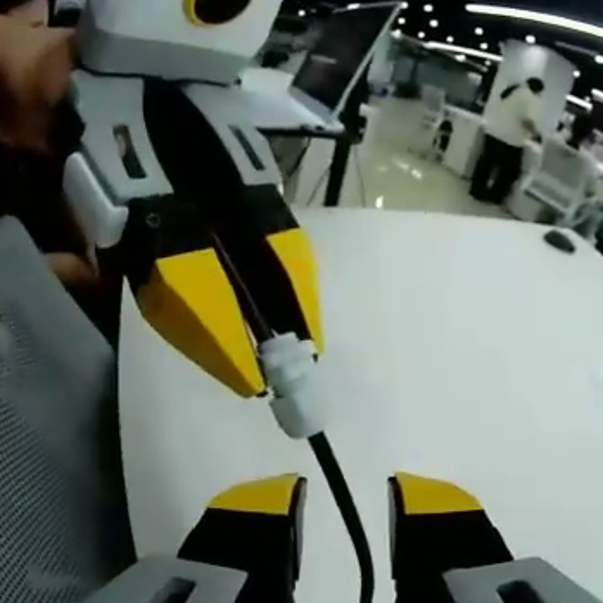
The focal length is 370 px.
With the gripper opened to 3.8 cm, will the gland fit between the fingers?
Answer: yes
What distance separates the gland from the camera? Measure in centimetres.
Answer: ~11.2 cm
